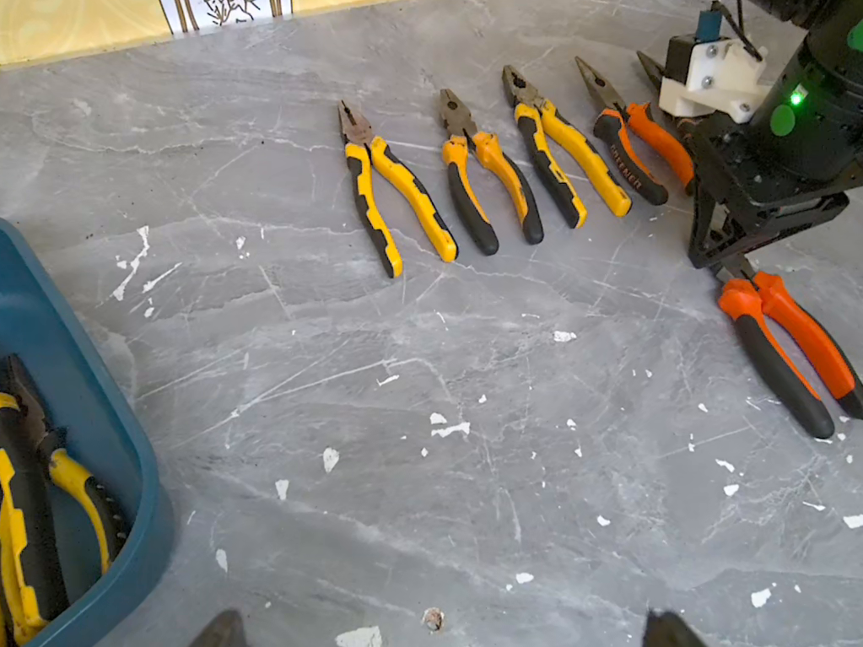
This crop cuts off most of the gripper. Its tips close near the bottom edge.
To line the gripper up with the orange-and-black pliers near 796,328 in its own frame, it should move 0.23 meters right and 0.08 meters down.
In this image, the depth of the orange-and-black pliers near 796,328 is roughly 0.37 meters.
